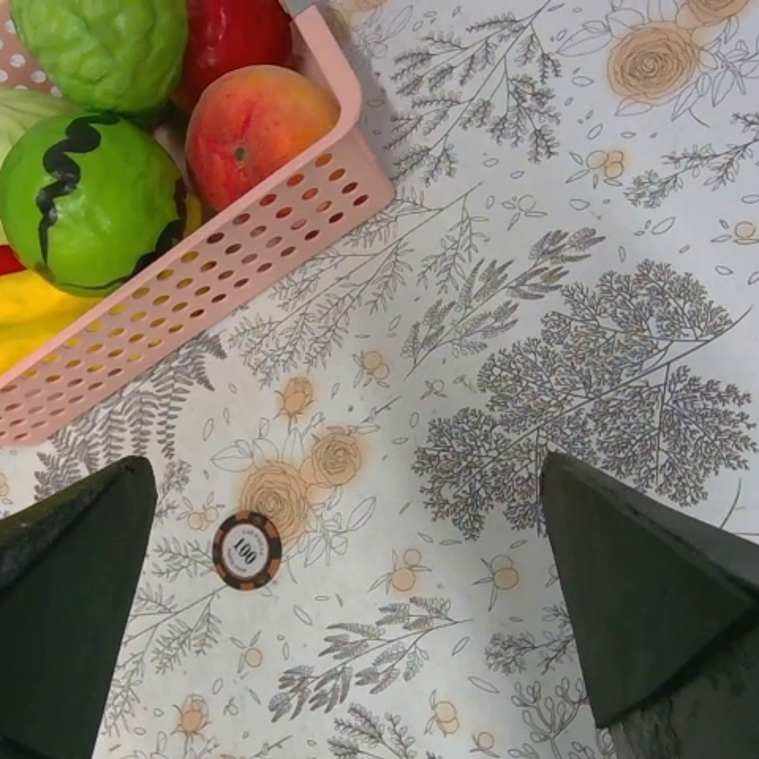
Query: If the image were rotated 180 degrees, which side would the basket at (195, 285) be on, right or left?
Result: right
Query: Which direction, left or right, would you tug the basket at (195, 285) to get it farther from the middle of the image?
Result: left
Query: If I flick the loose chip at (249, 549) sideways toward whichever left-or-right border of the image is farthest, does it go right or left?
Result: right
